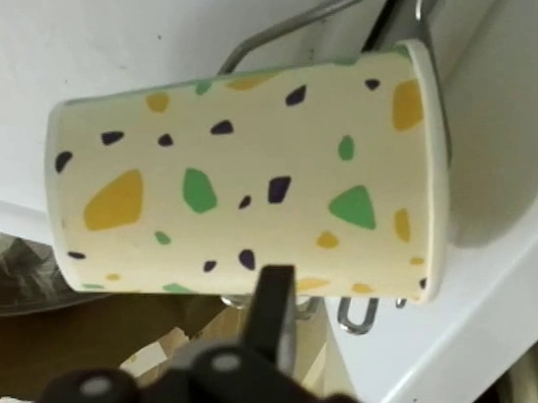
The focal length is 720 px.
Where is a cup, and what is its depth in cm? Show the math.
Location: (230, 174)
Endpoints: (45, 183), (446, 170)
Span in the image = √((446 − 45)² + (183 − 170)²) = 401 px
Physical span ≈ 11.1 cm
Depth = focal length × physical span ÷ span in the image = 720 × 11.1 ÷ 401 = 19.9 cm
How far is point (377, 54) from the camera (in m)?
0.212
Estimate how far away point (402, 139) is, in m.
0.199
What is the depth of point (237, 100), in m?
0.207
